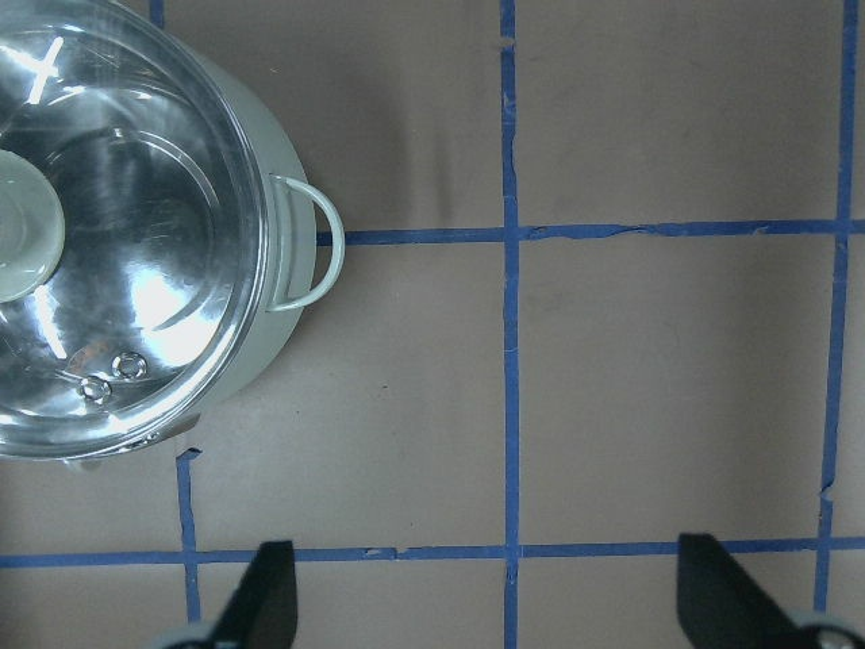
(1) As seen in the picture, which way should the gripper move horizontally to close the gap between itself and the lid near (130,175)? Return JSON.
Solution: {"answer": "left"}
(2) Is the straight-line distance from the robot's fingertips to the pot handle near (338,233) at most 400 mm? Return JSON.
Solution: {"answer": true}
